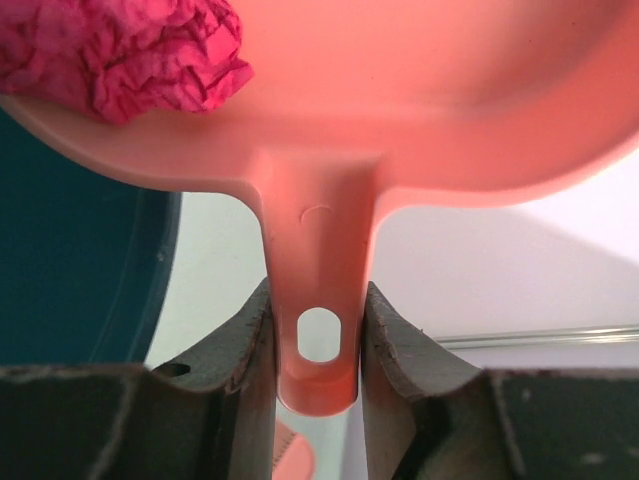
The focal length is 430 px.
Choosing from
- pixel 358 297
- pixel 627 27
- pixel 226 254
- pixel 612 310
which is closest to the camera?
pixel 627 27

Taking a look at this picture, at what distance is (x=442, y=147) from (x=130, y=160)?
0.225ft

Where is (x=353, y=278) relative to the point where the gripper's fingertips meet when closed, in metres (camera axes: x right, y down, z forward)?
(0.007, -0.009, -0.041)

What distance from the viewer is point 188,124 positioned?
0.101 metres

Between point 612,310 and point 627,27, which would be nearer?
point 627,27

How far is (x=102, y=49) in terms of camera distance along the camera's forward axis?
0.084m

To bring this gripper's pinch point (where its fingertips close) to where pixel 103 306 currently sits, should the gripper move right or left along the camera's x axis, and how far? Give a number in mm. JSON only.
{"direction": "left", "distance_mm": 60}

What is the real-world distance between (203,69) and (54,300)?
0.079 m

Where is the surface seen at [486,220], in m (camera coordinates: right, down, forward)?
(0.333, -0.039, 0.846)

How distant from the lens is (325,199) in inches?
3.86

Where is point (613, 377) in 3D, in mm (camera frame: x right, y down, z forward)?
(24, 11, 35)

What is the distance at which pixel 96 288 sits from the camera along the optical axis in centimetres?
11.7

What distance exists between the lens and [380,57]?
0.319 ft

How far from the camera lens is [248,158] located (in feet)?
0.313

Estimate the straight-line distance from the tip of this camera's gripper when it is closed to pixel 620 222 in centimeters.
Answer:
87.5

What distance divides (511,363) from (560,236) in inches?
14.93

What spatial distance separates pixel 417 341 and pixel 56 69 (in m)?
0.093

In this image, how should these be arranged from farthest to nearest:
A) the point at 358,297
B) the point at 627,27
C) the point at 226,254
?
the point at 226,254 > the point at 358,297 > the point at 627,27

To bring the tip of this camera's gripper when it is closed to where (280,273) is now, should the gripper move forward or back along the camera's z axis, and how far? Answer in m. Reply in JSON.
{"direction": "back", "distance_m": 0.043}

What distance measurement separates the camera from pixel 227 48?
0.086 metres

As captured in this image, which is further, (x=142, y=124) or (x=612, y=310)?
(x=612, y=310)

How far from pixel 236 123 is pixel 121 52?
0.027 metres

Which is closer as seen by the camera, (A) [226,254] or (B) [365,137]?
(B) [365,137]

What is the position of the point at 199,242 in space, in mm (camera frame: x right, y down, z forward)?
(-160, 3, 576)

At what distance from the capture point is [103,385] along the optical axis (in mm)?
37

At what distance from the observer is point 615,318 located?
98.4 cm
